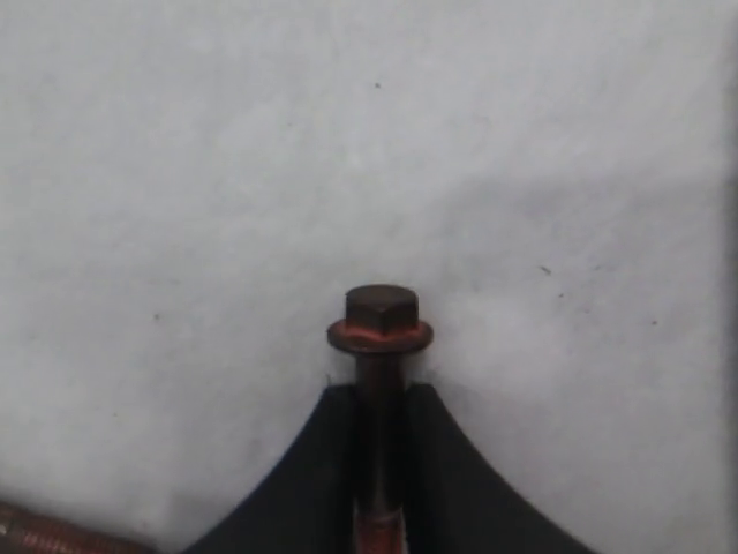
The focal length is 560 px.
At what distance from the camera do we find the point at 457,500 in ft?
0.248

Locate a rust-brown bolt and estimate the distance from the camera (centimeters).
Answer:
(378,334), 10.1 centimeters

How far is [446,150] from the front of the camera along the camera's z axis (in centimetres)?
10.7

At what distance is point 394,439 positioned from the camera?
106 mm

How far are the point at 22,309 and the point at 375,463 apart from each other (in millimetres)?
74

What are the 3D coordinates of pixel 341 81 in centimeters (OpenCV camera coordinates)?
(-0.6, -3.1, 10.4)

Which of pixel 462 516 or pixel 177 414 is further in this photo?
pixel 177 414

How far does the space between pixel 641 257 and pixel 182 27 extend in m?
0.097

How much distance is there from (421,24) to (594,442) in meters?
0.090

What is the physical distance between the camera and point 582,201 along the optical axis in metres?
0.109

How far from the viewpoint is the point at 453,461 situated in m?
0.085

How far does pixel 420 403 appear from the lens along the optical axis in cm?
10.5

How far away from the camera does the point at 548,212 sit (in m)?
0.109

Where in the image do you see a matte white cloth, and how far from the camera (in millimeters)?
[172, 172], 106 millimeters

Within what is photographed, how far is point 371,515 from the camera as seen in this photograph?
0.352ft

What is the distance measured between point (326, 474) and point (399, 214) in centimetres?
4.9

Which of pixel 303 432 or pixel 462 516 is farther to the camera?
pixel 303 432

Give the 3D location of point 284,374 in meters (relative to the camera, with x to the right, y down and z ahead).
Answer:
(-0.018, 0.025, 0.113)
